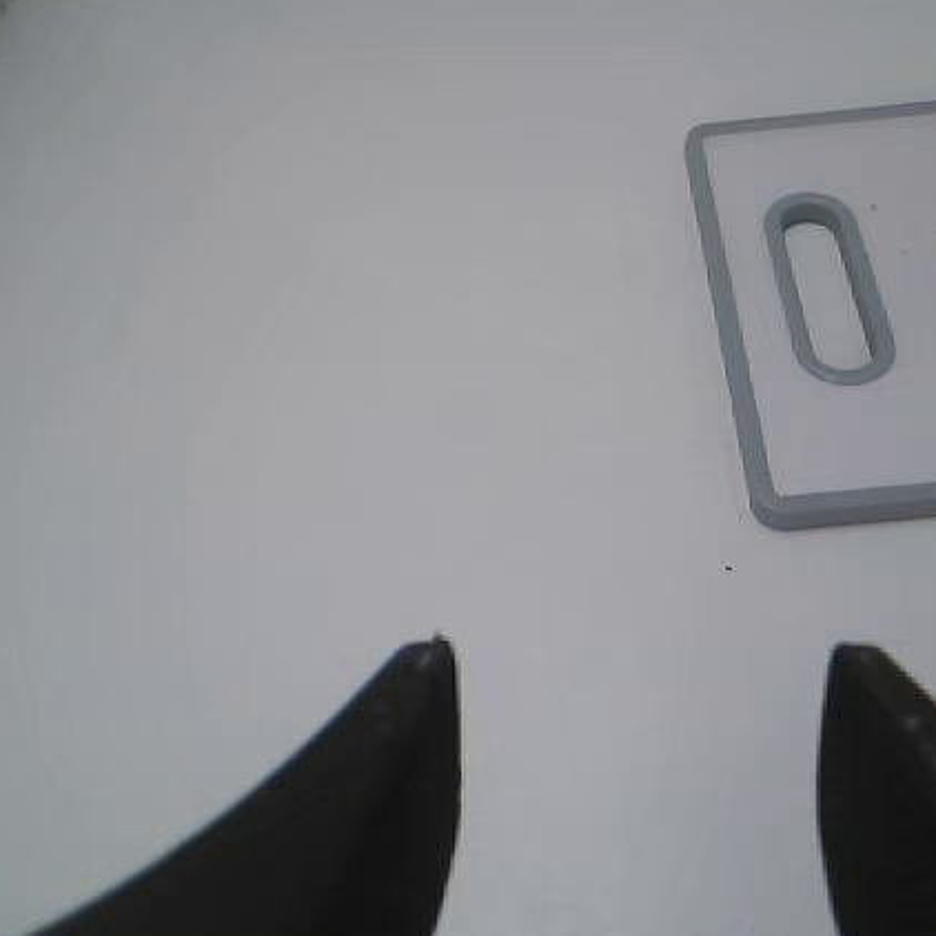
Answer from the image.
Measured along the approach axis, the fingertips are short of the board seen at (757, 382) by 30.9 cm.
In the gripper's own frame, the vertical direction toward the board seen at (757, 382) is down.
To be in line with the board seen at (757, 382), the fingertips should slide 5.1 cm right.
